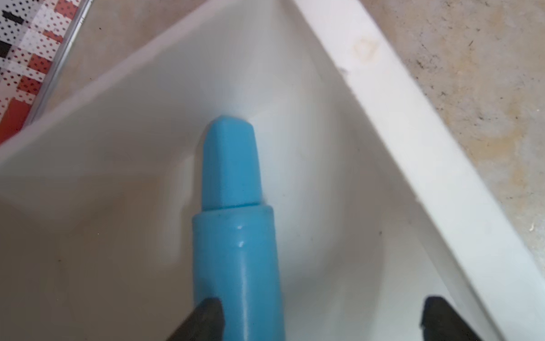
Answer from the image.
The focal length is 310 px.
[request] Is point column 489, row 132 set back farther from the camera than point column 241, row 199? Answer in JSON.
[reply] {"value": true}
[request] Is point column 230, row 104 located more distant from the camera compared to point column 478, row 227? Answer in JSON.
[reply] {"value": true}
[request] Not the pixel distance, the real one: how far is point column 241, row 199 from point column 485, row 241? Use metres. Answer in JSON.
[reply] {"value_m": 0.085}
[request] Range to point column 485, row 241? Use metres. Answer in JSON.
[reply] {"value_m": 0.060}
